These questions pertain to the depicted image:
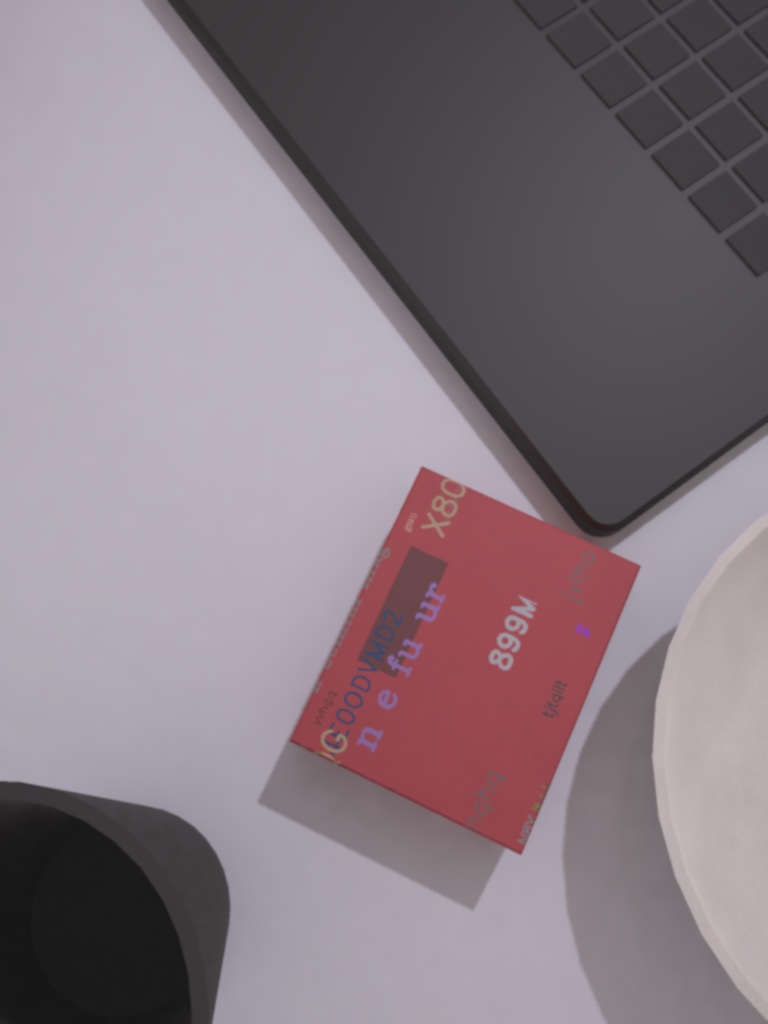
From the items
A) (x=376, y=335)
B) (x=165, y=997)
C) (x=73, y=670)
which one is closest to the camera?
(x=165, y=997)

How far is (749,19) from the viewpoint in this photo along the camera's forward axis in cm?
32.1

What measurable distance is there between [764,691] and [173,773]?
177mm

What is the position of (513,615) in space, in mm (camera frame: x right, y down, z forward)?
(36, 29, 258)

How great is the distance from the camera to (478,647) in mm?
256

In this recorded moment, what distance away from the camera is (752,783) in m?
0.269

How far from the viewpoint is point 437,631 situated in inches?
10.10

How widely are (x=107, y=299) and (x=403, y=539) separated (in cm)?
13.3

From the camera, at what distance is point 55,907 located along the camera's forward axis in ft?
0.855

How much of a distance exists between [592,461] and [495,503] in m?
0.039

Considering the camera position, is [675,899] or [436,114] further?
[436,114]

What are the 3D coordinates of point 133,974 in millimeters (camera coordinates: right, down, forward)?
(-70, 129, 257)

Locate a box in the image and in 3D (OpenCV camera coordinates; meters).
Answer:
(468, 658), at (0.023, 0.040, 0.255)

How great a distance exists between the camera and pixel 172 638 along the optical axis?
0.282 m

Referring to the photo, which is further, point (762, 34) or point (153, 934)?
point (762, 34)

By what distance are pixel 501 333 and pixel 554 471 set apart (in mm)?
48

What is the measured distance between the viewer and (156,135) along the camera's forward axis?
0.322m

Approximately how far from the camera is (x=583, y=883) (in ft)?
0.876
